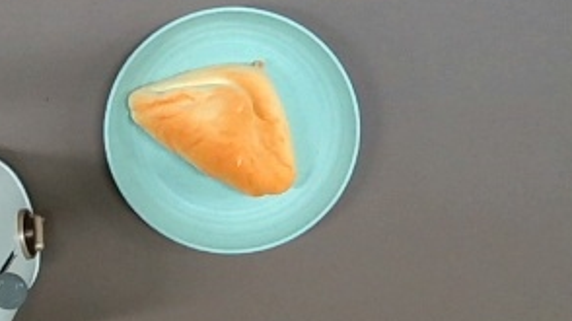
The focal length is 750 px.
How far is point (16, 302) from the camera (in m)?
0.49
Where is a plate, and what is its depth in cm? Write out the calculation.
Position in the image: (189, 207)
Edges: (104, 131), (358, 131)
Apparent size = 358 - 104 = 254 px
True size ≈ 20.2 cm
Distance from the camera = focal length × true size / apparent size = 750 × 20.2 / 254 = 59.6 cm
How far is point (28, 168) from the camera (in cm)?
61.9
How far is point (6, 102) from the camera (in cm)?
60.7
